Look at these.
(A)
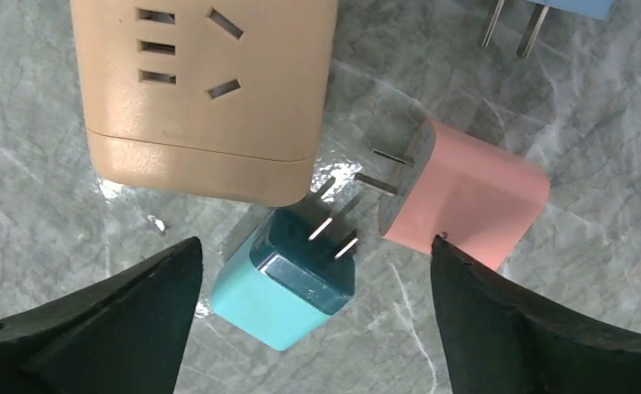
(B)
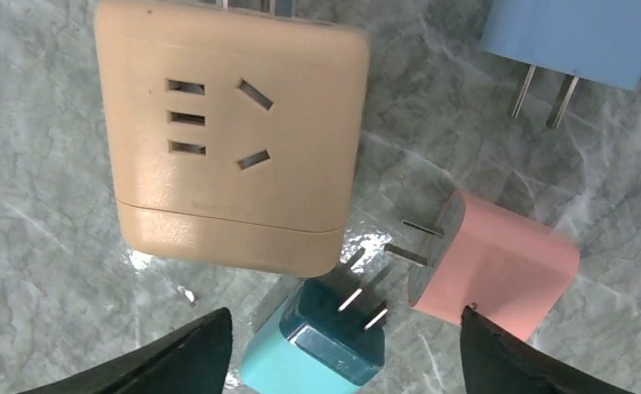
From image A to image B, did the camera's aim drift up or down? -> Up.
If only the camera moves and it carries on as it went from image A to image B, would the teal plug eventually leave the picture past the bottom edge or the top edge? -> The bottom edge.
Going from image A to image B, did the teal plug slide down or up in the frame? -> Down.
